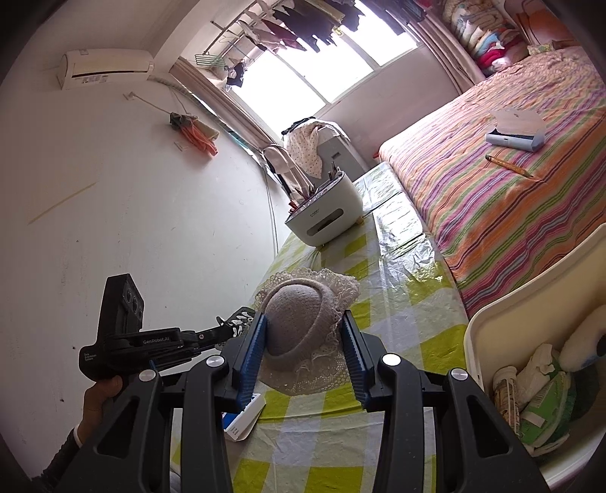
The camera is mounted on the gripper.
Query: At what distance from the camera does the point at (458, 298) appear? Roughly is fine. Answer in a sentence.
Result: The image puts the point at (458, 298) at a depth of 8 inches.
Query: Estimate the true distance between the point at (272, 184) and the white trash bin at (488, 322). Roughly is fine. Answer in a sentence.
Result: The distance from the point at (272, 184) to the white trash bin at (488, 322) is 69 inches.
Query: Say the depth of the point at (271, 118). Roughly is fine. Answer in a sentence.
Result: From where the picture was taken, the point at (271, 118) is about 98 inches away.
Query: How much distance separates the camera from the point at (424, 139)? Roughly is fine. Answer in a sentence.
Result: The distance between the lens and the point at (424, 139) is 29 inches.
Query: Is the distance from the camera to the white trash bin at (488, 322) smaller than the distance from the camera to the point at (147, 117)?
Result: Yes
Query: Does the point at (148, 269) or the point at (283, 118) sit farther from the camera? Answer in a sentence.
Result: Of the point at (148, 269) and the point at (283, 118), the more remote from the camera is the point at (283, 118).
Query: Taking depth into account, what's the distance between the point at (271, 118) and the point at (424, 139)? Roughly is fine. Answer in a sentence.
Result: The vector from the point at (271, 118) to the point at (424, 139) has a length of 91 inches.
